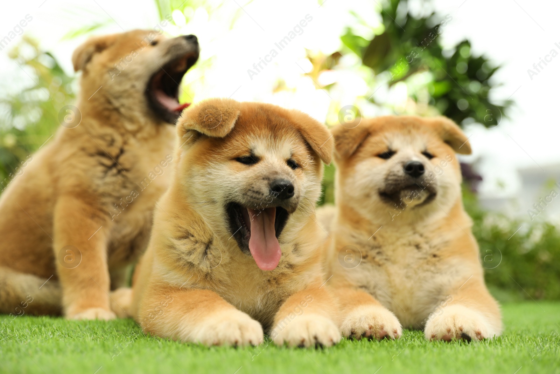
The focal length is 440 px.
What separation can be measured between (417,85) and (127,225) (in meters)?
5.77

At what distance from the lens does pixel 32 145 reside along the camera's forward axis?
7121mm

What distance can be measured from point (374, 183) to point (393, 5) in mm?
5587

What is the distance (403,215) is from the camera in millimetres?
3074

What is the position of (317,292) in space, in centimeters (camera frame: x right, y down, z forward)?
(20, 54, 228)

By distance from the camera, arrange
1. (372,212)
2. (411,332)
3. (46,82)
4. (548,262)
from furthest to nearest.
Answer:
(46,82)
(548,262)
(372,212)
(411,332)

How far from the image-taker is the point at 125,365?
59.1 inches

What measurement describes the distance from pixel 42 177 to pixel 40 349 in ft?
6.80

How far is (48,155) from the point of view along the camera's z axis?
11.8 feet

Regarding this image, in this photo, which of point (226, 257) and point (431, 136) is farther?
point (431, 136)

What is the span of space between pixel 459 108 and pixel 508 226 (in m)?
2.26

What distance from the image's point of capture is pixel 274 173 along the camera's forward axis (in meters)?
2.21

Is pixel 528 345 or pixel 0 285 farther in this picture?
pixel 0 285

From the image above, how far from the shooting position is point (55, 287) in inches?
134

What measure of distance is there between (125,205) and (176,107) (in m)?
0.96

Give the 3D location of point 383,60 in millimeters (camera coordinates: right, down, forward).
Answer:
(1611, -1962, 6840)

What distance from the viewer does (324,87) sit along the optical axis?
654 cm

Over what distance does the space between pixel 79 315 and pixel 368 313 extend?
198 centimetres

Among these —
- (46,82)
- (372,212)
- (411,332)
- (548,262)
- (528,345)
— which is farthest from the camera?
(46,82)

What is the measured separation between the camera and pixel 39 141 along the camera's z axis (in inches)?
271

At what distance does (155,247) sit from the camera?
2371 millimetres

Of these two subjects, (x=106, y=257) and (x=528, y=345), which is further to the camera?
(x=106, y=257)

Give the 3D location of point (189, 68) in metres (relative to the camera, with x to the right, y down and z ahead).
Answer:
(-0.83, -1.08, 4.02)
